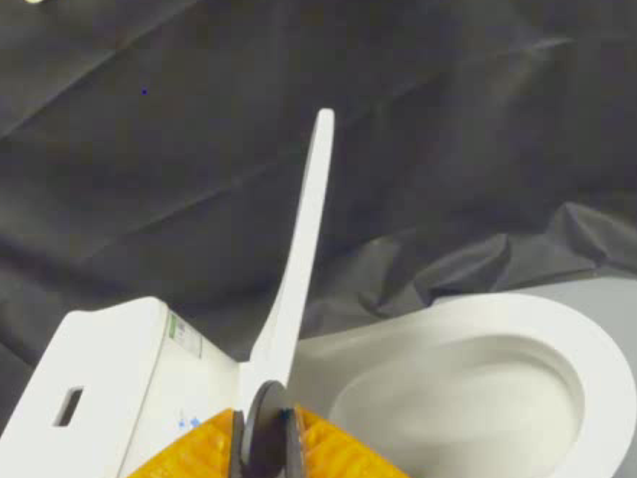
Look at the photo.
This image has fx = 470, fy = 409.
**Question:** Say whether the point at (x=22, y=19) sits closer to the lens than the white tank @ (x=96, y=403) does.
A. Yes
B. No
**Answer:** B.

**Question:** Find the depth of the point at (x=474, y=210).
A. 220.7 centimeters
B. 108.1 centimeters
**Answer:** B.

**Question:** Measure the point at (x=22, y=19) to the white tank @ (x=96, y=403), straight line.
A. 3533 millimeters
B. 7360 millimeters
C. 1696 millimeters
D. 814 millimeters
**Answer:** D.

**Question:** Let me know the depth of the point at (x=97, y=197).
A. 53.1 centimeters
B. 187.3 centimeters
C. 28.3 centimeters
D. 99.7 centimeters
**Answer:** D.

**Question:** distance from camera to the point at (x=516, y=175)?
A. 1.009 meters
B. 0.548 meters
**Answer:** A.

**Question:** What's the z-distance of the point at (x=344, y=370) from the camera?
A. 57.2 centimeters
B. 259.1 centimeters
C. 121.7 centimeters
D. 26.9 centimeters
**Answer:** A.

